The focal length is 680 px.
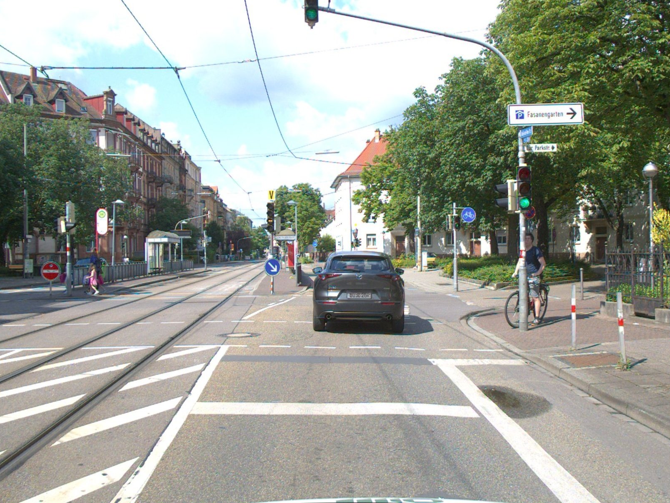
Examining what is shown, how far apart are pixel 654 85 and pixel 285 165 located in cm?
1292

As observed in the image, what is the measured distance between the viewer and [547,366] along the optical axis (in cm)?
925

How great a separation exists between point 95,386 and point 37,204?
46.5 meters

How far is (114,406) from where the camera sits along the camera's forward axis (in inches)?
262

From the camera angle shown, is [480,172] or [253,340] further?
[480,172]

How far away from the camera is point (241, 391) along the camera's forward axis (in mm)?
7429

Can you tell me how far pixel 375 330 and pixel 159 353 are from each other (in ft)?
14.7

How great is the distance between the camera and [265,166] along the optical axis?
25.8 m

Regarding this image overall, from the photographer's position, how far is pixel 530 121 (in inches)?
516

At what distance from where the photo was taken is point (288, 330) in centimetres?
1290

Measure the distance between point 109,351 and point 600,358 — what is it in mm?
7306

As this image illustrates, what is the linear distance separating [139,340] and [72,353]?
1.58 m

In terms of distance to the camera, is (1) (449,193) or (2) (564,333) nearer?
(2) (564,333)

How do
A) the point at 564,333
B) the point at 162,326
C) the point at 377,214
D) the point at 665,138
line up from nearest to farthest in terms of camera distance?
1. the point at 564,333
2. the point at 162,326
3. the point at 665,138
4. the point at 377,214

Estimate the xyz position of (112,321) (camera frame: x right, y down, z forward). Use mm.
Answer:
(-5039, 1512, 15438)

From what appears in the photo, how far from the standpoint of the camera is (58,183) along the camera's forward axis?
5101 cm

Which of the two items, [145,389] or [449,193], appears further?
[449,193]

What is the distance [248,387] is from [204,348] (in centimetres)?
338

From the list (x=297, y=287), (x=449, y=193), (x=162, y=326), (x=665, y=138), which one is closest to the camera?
(x=162, y=326)

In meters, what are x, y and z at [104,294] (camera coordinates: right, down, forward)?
(-8.91, 1.59, 26.39)

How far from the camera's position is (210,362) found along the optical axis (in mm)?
9392

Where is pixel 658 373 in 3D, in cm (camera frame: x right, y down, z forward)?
(383, 137, 792)

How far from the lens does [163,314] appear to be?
17.4 m
